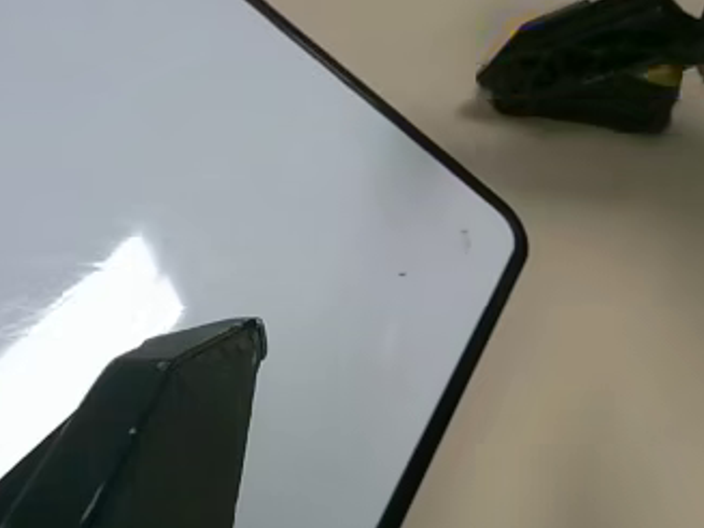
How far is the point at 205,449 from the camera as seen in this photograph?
0.08 m

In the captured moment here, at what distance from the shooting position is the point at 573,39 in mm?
313

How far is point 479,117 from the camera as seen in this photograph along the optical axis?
367 mm

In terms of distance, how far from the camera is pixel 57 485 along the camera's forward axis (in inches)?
2.60

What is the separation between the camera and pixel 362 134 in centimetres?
21.7

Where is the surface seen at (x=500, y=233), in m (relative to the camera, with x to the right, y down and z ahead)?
(0.040, -0.008, 0.229)

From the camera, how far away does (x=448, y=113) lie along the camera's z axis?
371 millimetres

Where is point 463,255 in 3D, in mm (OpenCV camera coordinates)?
(29, -2, 217)

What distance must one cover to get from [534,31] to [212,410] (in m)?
0.28

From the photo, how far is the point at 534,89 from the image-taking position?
334 mm

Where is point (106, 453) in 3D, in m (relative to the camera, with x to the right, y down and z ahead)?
(-0.018, 0.015, 0.068)

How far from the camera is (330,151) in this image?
0.688ft

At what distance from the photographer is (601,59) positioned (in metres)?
0.31
